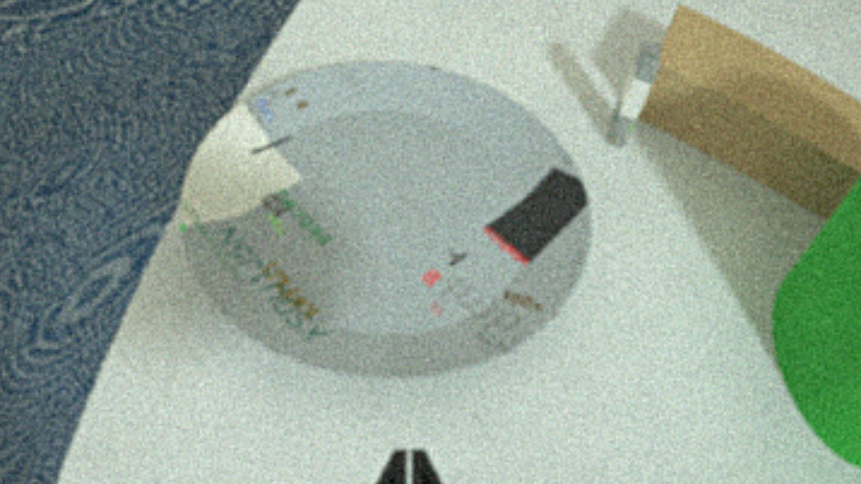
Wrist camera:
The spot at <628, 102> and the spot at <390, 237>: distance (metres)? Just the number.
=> 0.143
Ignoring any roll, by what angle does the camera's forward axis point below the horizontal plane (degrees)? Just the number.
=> 53
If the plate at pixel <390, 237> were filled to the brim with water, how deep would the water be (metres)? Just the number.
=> 0.014
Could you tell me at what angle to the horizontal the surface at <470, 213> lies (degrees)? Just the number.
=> 0
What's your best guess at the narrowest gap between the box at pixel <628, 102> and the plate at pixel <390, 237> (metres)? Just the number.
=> 0.042
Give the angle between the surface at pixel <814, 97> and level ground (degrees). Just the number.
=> 0
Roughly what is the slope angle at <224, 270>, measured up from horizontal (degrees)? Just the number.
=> 30
